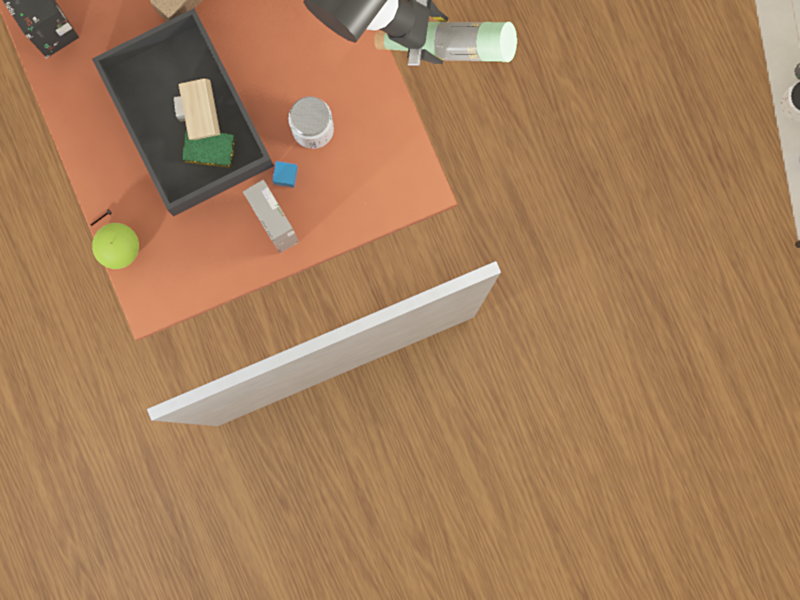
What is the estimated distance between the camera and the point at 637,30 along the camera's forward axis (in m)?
3.670

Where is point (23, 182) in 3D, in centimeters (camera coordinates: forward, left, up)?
(363.7, 87.5, 27.3)

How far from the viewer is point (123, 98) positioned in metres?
2.800

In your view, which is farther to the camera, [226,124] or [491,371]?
[491,371]

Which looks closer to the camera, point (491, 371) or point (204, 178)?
point (204, 178)

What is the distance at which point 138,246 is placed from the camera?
8.995ft

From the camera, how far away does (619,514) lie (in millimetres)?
3568

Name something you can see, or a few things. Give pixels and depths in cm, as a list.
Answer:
- block (199, 109): 271.8 cm

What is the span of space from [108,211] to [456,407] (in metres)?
1.117

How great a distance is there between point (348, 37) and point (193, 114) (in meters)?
0.560

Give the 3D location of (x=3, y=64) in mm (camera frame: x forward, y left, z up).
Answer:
(3663, 927, 551)

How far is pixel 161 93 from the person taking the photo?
110.27 inches

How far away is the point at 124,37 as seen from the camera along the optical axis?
2813 millimetres

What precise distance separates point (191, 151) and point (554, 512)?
1.314 metres

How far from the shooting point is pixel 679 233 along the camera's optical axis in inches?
142.79

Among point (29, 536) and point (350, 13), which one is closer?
point (350, 13)

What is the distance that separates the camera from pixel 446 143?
3.646 metres

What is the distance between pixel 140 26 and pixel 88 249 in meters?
0.926
